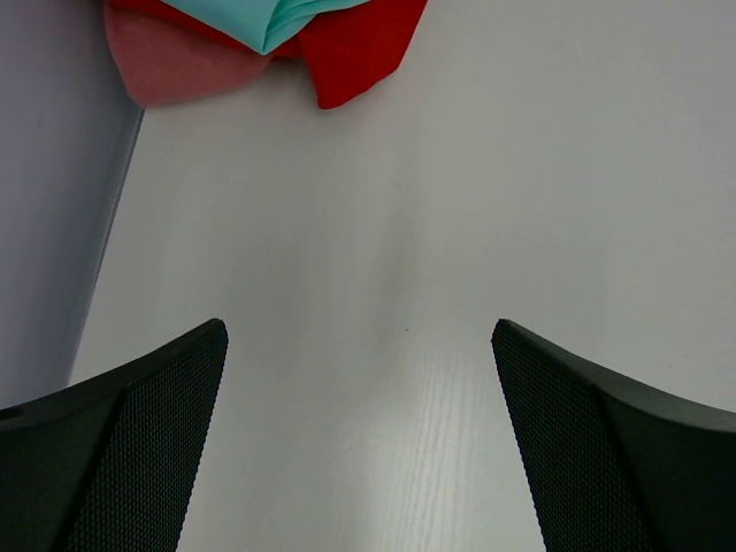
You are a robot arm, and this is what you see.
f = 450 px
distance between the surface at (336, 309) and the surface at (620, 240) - 21.6 centimetres.
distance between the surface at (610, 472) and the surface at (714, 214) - 34.2 centimetres.
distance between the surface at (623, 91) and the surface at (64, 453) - 41.8 centimetres.
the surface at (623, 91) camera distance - 35.5 centimetres.
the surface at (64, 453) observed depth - 7.1 centimetres.
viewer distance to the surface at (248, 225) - 33.7 centimetres.
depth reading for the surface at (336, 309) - 32.5 centimetres.
